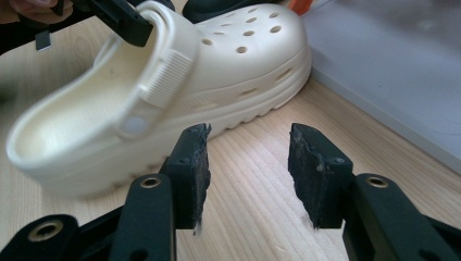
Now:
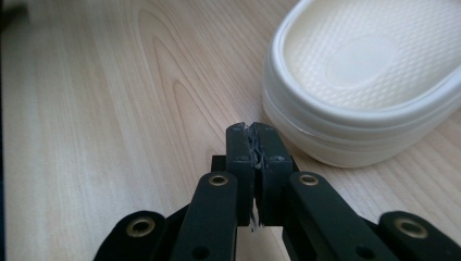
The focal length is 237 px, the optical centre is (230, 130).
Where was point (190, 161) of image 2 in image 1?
[115, 197]
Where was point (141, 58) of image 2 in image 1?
hidden
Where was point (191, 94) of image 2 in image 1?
hidden
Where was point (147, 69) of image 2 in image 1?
hidden
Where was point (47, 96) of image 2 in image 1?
hidden
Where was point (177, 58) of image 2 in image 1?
hidden
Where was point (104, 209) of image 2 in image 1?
hidden
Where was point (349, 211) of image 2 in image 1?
on the gripper
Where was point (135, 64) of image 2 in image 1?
hidden
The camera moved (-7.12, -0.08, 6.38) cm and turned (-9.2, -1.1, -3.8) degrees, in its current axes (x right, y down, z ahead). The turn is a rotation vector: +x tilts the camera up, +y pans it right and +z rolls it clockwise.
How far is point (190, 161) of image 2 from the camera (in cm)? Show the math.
In image 1: (115, 197)
Lens distortion: small
Corrected for the turn = (115, 197) rotated by (9.2, 1.1, 3.8) degrees = (121, 150)
Disparity in x = 121 - 190 = -69 px
Pixels from centre = 121 - 230 = -109 px
Depth = (focal length * move right - pixels from centre * move ahead) / disparity = (237 * (-7.12) - (-109) * 6.38) / (-69) = (-1687.44 - (-695.42)) / (-69) = -992.02 / (-69) = 14.4 cm
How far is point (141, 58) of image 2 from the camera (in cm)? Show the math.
In image 1: hidden, so can't triangulate
Depth by eye: about 18.2 cm
